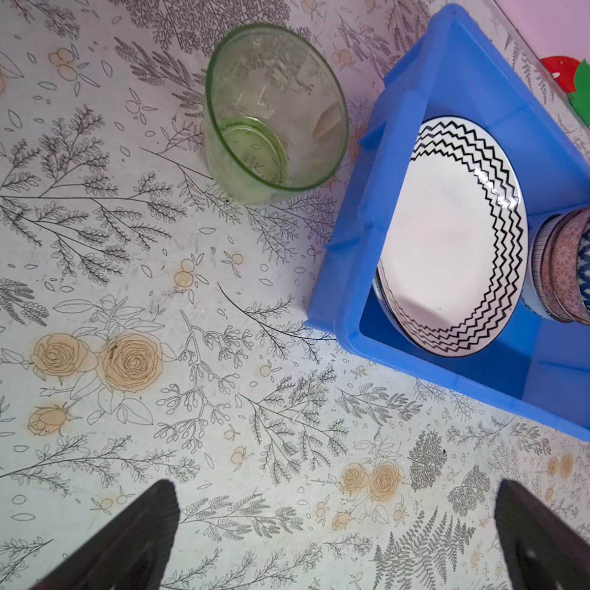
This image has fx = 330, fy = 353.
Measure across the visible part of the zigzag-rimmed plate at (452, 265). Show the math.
Actual size ≈ 20.7 cm
Edges: (427, 350), (492, 137)
Size in the image = √((492 - 427)² + (350 - 137)²) = 223 px
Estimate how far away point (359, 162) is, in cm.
30.6
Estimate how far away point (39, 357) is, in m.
0.211
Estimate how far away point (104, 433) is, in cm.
22.9
